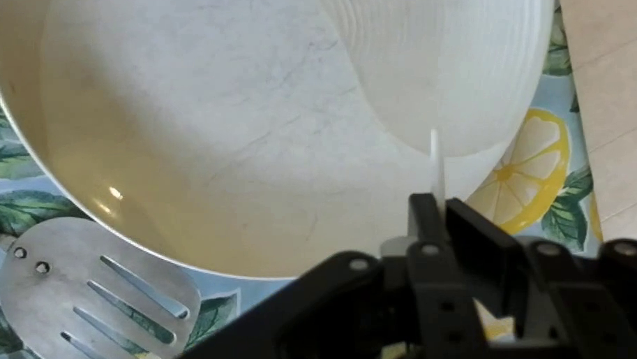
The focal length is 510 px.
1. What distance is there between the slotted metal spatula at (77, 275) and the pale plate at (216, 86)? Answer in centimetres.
Measured point to point, the slotted metal spatula at (77, 275) and the pale plate at (216, 86) are 10.7 centimetres apart.
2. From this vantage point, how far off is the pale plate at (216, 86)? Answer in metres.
The z-distance from the camera to the pale plate at (216, 86) is 0.223 metres.
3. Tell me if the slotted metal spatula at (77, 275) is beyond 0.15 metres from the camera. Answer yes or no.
yes
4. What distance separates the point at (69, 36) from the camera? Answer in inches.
The point at (69, 36) appears at a camera distance of 7.8 inches.
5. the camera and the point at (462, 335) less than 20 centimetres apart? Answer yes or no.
yes
